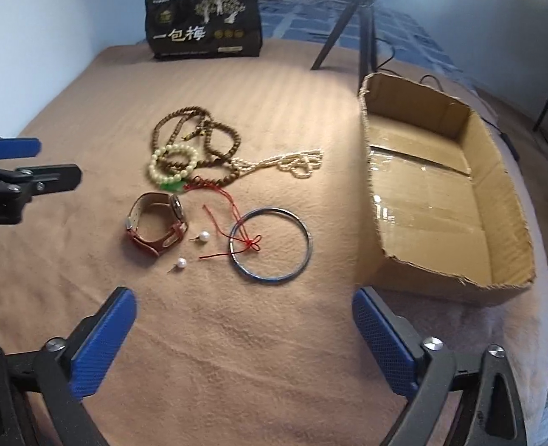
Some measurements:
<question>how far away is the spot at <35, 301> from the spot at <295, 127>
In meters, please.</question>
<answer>0.361 metres</answer>
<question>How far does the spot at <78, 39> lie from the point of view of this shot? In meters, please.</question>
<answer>0.394 metres</answer>
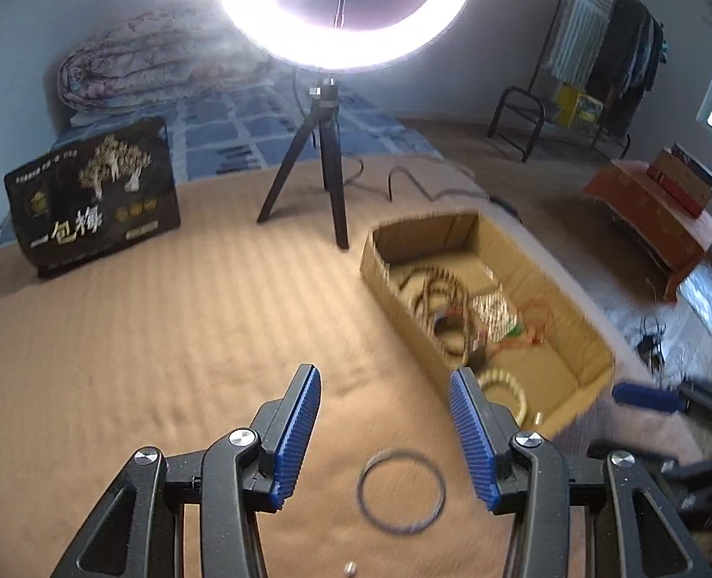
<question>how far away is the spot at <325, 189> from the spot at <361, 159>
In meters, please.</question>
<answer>0.128 metres</answer>
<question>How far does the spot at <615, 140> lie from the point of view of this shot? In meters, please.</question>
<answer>1.966 metres</answer>
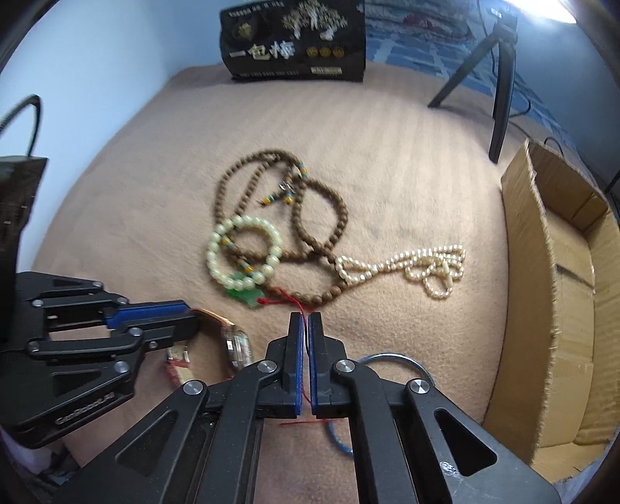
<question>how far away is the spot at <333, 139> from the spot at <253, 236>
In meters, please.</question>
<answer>0.131 metres</answer>
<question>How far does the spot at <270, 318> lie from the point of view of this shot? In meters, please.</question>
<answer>0.148 metres</answer>
